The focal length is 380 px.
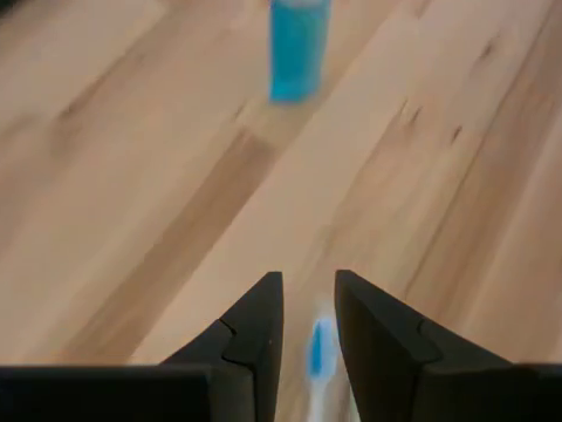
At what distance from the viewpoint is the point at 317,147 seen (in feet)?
0.756

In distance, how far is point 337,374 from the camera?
0.598ft

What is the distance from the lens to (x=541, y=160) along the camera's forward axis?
0.760 feet

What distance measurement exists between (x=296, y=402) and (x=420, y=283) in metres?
0.088

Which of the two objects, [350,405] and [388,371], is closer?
[388,371]

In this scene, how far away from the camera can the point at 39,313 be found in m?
0.189

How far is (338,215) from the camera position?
21.4 cm

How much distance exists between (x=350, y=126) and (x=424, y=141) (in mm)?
46

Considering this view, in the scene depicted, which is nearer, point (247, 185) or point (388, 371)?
point (388, 371)

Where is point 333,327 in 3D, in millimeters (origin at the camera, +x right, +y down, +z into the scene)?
(26, 59, 191)

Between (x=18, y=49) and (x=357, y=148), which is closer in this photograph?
(x=357, y=148)

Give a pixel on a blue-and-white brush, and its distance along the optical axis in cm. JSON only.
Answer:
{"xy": [317, 348], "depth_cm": 18.7}

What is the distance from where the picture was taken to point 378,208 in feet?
0.710

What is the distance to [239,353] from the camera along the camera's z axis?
6.1 cm

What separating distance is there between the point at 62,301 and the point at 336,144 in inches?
6.86

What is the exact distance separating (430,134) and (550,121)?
81 mm

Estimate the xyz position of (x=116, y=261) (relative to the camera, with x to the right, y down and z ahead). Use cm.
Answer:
(-8.8, 2.7, 20.0)

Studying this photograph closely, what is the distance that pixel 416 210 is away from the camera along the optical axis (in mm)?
216
